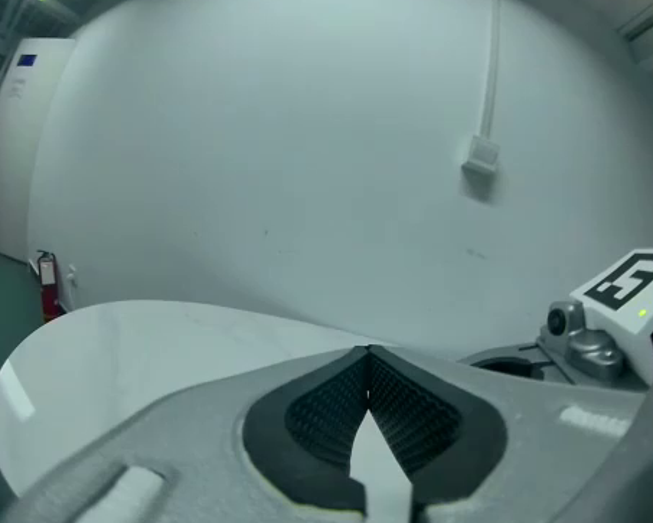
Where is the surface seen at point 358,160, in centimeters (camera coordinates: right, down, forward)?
(7.8, -26.9, 53.8)

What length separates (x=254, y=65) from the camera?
1.833 ft

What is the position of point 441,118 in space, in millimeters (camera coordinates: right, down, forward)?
(305, -398, 469)

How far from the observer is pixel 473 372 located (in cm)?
7.1

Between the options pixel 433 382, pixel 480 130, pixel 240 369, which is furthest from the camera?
pixel 480 130

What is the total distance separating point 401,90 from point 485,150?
29.4 cm

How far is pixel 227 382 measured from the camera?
7.5cm

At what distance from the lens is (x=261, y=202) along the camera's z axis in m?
0.61

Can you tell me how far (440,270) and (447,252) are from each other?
0.170 feet

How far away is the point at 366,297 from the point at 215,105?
78.0cm

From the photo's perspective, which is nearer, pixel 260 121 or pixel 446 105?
pixel 446 105

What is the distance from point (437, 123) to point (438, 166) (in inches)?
5.08

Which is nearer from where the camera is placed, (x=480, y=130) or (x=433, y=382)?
(x=433, y=382)

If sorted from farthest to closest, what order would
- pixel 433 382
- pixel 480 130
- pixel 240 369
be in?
pixel 480 130
pixel 240 369
pixel 433 382

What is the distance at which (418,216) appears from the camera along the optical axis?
52.7 centimetres

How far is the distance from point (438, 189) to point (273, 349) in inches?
22.33

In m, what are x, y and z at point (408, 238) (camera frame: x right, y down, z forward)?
(0.215, -0.060, 0.542)

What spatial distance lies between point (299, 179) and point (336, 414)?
0.58 m

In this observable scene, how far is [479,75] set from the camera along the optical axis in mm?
414

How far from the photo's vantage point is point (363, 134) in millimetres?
524

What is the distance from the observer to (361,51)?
0.48m

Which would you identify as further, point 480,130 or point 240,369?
point 480,130

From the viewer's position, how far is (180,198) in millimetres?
672
